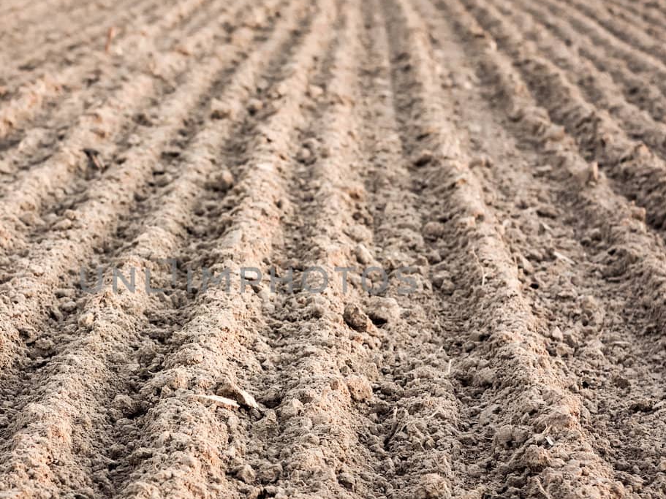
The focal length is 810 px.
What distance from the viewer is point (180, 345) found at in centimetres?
282

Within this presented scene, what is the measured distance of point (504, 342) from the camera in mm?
2962

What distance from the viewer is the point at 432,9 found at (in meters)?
8.04

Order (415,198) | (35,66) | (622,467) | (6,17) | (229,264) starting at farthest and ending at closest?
(6,17), (35,66), (415,198), (229,264), (622,467)

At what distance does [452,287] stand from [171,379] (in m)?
1.34

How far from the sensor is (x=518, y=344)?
294cm

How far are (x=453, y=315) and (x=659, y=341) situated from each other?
75 centimetres

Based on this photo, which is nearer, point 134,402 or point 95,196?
point 134,402

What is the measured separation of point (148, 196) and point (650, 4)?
6236mm

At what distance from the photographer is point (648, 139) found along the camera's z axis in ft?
16.0

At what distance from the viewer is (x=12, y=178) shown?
3911 mm

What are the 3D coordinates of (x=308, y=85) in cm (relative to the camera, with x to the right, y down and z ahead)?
(-17, -111, 554)

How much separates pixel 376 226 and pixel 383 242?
166 millimetres

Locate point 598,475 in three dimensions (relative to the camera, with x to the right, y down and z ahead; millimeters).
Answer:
(756, 652, 2402)

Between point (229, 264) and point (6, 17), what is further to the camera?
point (6, 17)

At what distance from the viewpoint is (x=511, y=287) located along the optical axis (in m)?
3.32

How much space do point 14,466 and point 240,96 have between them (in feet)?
11.4

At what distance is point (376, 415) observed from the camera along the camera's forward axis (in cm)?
266

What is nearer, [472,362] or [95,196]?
[472,362]

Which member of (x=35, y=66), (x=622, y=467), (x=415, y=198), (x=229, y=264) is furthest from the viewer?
(x=35, y=66)

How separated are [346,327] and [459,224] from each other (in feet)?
3.35

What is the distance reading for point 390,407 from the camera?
271cm

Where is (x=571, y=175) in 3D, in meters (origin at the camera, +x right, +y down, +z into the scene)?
(1.25, -0.39, 4.47)
